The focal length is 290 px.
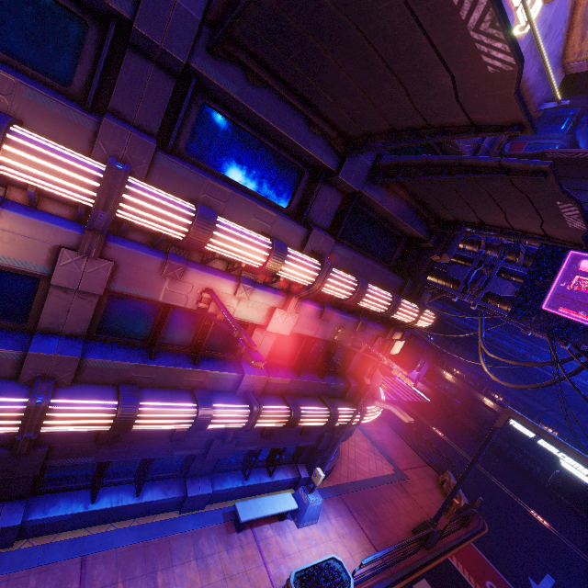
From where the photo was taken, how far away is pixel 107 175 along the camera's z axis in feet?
15.5

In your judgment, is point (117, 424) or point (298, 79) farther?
point (117, 424)

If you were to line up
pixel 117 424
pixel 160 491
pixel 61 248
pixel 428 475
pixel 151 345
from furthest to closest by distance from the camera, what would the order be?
1. pixel 428 475
2. pixel 160 491
3. pixel 151 345
4. pixel 117 424
5. pixel 61 248

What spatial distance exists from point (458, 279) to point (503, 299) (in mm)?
2307

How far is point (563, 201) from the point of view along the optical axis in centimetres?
580

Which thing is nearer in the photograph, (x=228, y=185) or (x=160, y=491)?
(x=228, y=185)

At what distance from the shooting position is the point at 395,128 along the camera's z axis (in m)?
6.18

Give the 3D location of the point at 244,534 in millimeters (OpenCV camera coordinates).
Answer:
(-1678, 8204, 10039)

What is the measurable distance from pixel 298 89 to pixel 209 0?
2.07m

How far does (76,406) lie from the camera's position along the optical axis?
6094 millimetres

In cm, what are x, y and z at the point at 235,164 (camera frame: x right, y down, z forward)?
(-143, -316, 721)

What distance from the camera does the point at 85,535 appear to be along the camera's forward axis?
8086mm

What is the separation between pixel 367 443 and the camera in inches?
744

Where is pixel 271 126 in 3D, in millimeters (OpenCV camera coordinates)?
(-510, -3796, 6656)

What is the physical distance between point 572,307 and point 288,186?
1257 centimetres

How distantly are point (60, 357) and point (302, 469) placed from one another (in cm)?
1071

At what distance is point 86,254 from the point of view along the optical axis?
219 inches

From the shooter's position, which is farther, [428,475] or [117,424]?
[428,475]

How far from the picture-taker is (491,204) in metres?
7.63

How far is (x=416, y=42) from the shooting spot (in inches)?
152

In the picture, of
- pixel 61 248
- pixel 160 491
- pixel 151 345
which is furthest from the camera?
pixel 160 491

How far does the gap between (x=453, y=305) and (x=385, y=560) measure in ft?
121

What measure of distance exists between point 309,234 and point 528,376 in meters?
34.4
